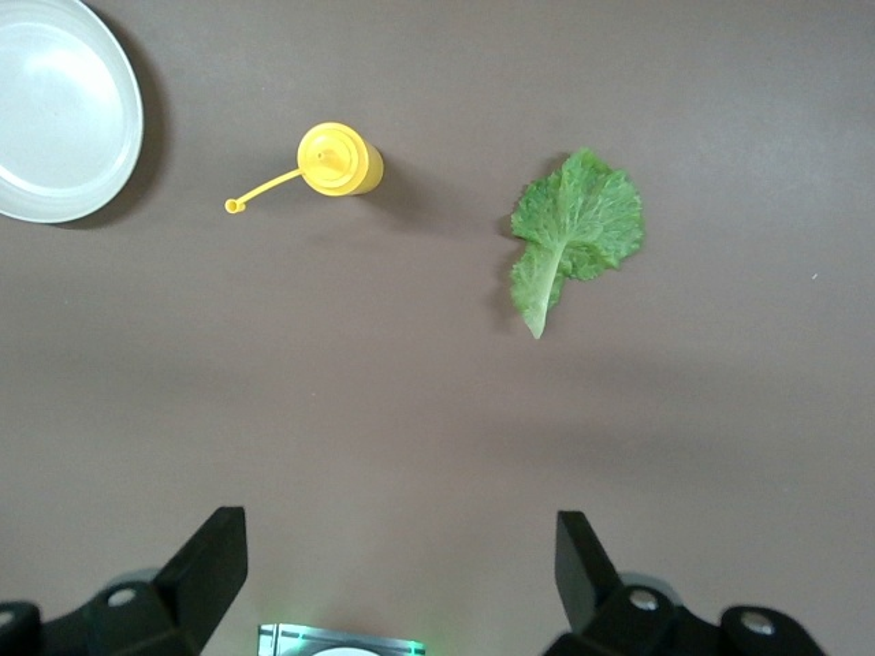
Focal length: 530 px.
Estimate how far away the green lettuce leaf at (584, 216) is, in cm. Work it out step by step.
Physical span ≈ 14.3 cm
Edges: (511, 282), (626, 179)
Apparent span = sqrt((626 - 511)^2 + (282 - 179)^2) = 154 px
Depth = focal length * physical span / apparent span = 530 * 14.3 / 154 = 49.2 cm
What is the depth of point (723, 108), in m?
0.48
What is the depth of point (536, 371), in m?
0.54
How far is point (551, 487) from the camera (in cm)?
57.7
